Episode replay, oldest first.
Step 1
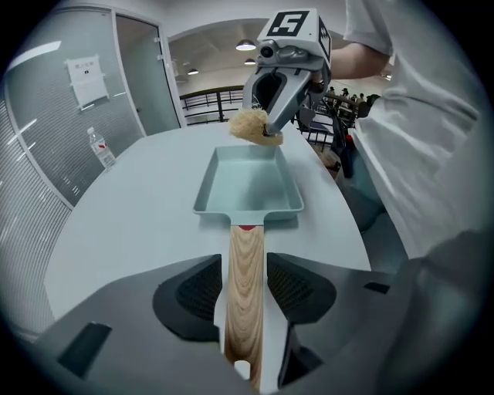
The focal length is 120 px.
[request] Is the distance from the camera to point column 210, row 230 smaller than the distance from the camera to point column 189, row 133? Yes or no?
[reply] Yes.
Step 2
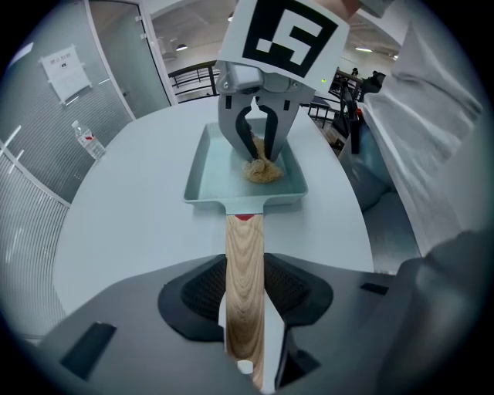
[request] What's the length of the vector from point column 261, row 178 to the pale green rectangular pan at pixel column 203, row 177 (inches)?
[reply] 3.7 inches.
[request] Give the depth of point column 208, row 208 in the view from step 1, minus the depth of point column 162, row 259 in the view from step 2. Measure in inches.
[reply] 2.5 inches.
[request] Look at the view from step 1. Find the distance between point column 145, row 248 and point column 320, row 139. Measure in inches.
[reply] 81.8 inches.
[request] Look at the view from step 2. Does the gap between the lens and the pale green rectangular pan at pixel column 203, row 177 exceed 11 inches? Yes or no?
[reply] No.
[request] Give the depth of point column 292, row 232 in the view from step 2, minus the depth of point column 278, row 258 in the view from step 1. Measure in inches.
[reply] 2.1 inches.
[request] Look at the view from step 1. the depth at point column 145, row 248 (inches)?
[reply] 5.5 inches.
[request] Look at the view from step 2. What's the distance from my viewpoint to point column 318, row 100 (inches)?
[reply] 34.0 inches.
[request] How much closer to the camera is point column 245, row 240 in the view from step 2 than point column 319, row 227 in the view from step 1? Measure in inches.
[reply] 2.0 inches.
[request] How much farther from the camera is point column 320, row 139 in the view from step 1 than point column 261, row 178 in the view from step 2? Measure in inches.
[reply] 49.7 inches.
